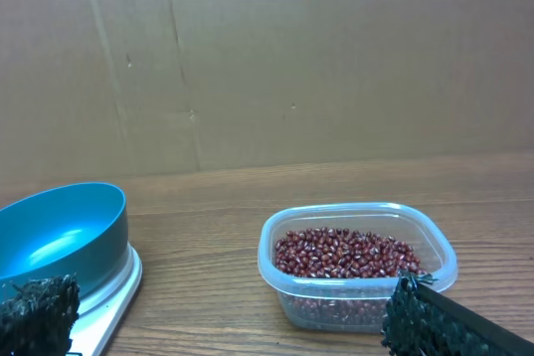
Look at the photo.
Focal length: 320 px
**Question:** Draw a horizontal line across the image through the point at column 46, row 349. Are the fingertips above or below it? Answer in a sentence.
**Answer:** The fingertips appear above the point at column 46, row 349 in the image.

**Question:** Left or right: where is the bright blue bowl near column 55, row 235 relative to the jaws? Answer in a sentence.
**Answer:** Measured against the claw, the bright blue bowl near column 55, row 235 lies left.

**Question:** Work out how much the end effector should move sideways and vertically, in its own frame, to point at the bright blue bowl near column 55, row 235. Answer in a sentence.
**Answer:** The sideways and vertical offset from the gripper's axis to the bright blue bowl near column 55, row 235 is 22.8 centimeters left and 16.2 centimeters down.

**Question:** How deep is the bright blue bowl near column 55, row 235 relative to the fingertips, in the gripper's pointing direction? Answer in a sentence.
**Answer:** The gripper's remaining advance to be level with the bright blue bowl near column 55, row 235 is 25.8 centimeters.

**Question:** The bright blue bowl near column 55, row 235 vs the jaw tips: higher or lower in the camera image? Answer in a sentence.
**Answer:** In the camera image, the bright blue bowl near column 55, row 235 appears higher than the jaw tips.

